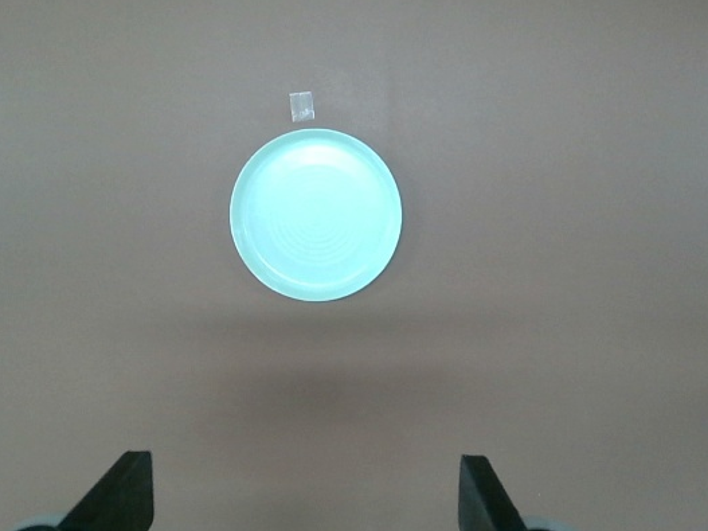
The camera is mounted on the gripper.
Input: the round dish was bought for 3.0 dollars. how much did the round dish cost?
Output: 3.0 dollars
Input: Find the distance between the spot at pixel (493, 399) and the camera. Report lengths in cm.
Output: 60.3 centimeters
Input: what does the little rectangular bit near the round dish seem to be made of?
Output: clear plastic, maybe tape
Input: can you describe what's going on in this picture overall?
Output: the camera looks down at a plain greyish-brown surface with a round, pale aqua dish lying on it and a small, shiny, clear-looking piece just above. two dark gripper fingers poke in from the bottom corners, and neither is holding anything.
Input: Estimate the distance between the camera and the spot at pixel (414, 524). Report lengths in cm.
Output: 62.2 centimeters
Input: Work out how far the spot at pixel (113, 168) is from the camera's viewpoint. Report lengths in cm.
Output: 56.5 centimeters
Input: Camera-to-table at (305, 480) range in cm?
Output: 61.3 centimeters
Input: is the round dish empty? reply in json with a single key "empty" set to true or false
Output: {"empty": true}
